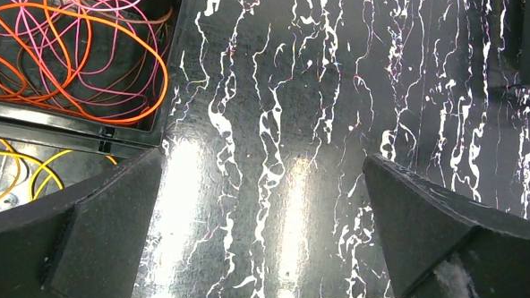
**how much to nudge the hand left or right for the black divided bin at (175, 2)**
About 6.9 centimetres left, I think.

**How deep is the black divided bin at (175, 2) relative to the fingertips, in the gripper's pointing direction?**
14.7 centimetres from the fingertips.

